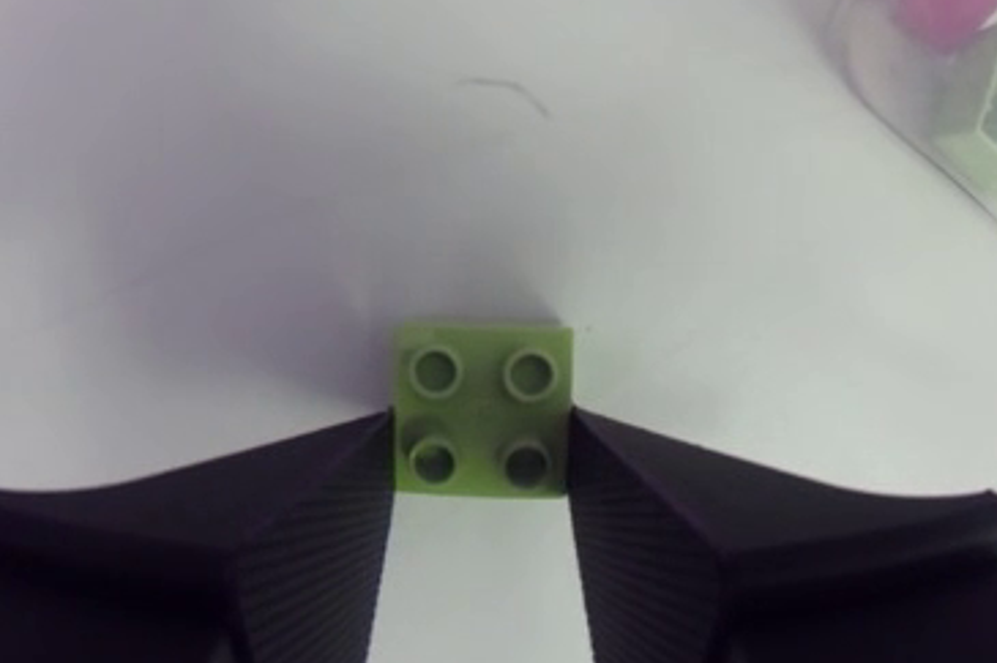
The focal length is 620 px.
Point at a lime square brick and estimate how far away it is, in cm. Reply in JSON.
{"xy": [487, 375], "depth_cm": 10.6}
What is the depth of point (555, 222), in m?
0.13
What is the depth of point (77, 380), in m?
0.13
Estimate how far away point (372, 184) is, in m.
0.13
